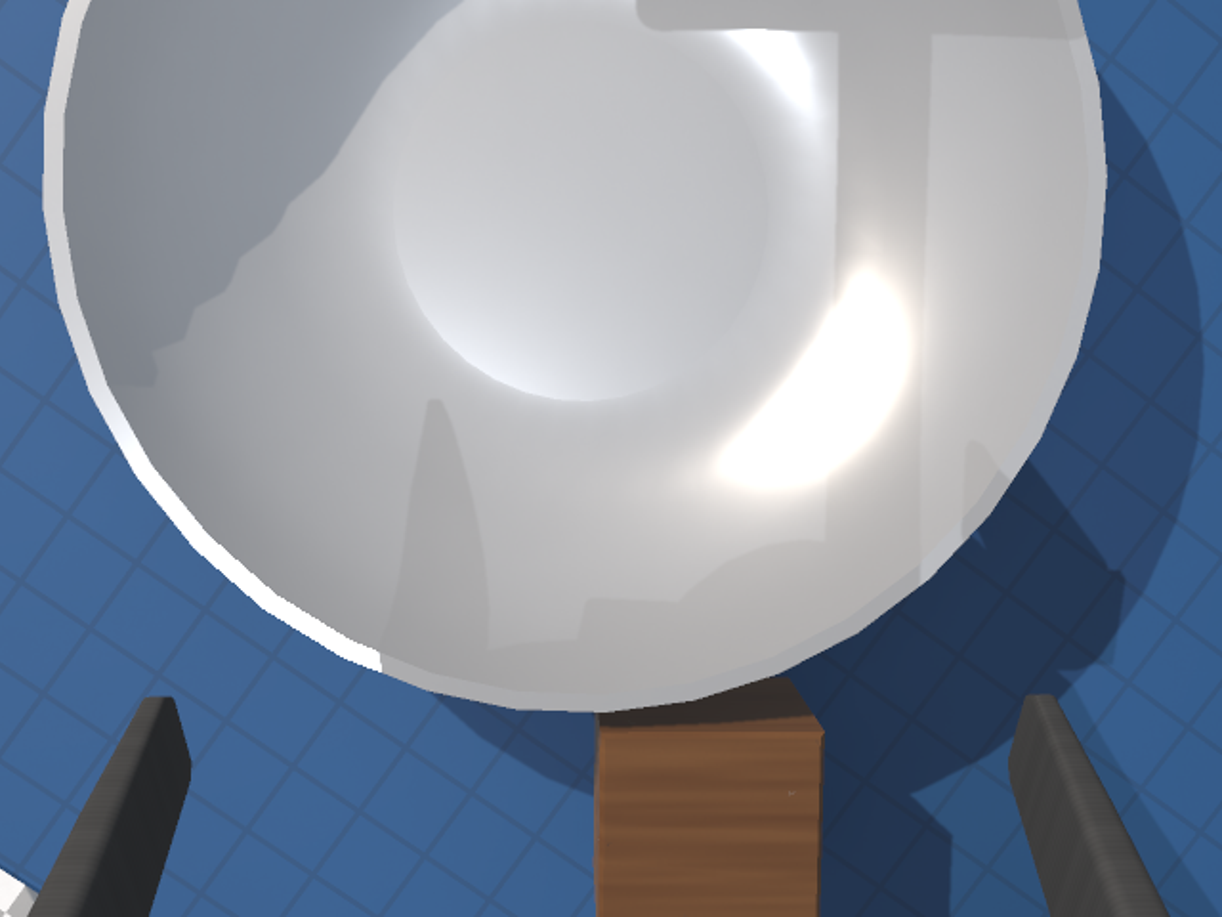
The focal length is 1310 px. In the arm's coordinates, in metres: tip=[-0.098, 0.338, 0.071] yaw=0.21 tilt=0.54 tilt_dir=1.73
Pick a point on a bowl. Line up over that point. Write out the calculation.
Bowl: at (575, 312)
Spot straight below the gripper: (587, 577)
Error right in the image ≈ -0.002 m
Error up in the image ≈ 0.047 m
Image right, in the arm's axes = (cos(yaw), sin(yaw)) = (cos(0.21), sin(0.21)) = (0.978, 0.208)
Image up, in the arm's axes = (-sin(yaw), cos(yaw)) = (-0.208, 0.978)
Move = error right · image right + error up · image up = -0.002 · (0.978, 0.208) + 0.047 · (-0.208, 0.978) = (-0.012, 0.046) m
Goal = tip + move = (-0.098, 0.338) + (-0.012, 0.046) = (-0.110, 0.384) m
Length of the move = √((-0.012)² + 0.046²) = 0.048 m
Already lined up (within 0.02 m)? 0.048 ≥ 0.02, so no
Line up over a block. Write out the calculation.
Block: at (711, 807)
Spot straight below the gripper: (587, 577)
Error right in the image ≈ 0.020 m
Error up in the image ≈ -0.035 m
Image right, in the arm's axes = (cos(yaw), sin(yaw)) = (cos(0.21), sin(0.21)) = (0.978, 0.208)
Image up, in the arm's axes = (-sin(yaw), cos(yaw)) = (-0.208, 0.978)
Move = error right · image right + error up · image up = 0.020 · (0.978, 0.208) + (-0.035) · (-0.208, 0.978) = (0.027, -0.030) m
Goal = tip + move = (-0.098, 0.338) + (0.027, -0.030) = (-0.071, 0.308) m
Length of the move = √(0.027² + (-0.030)²) = 0.040 m
Already lined up (within 0.02 m)? 0.040 ≥ 0.02, so no
